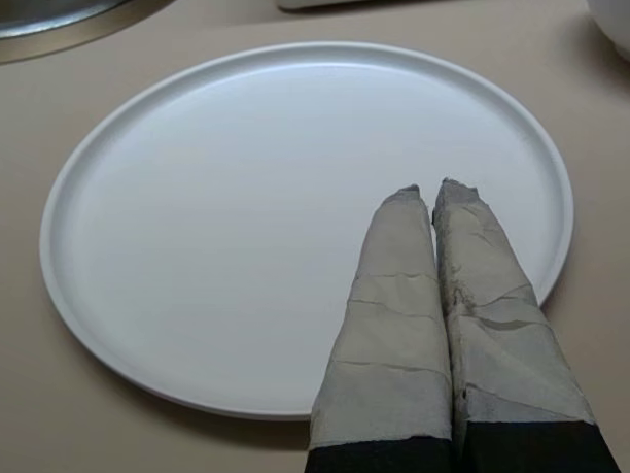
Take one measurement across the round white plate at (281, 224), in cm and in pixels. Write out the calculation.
Real size ≈ 24.2 cm
Endpoints: (71, 329), (522, 106)
Size in pixels = √((522 - 71)² + (329 - 106)²) = 503 px
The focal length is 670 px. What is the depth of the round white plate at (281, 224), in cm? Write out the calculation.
Distance from the camera = focal length × real size / size in pixels = 670 × 24.2 / 503 = 32.2 cm
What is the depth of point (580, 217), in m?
0.324
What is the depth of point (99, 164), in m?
0.345
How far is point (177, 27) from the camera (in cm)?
45.6
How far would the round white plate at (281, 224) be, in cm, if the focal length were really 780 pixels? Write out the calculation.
Distance from the camera = focal length × real size / size in pixels = 780 × 24.2 / 503 = 37.5 cm
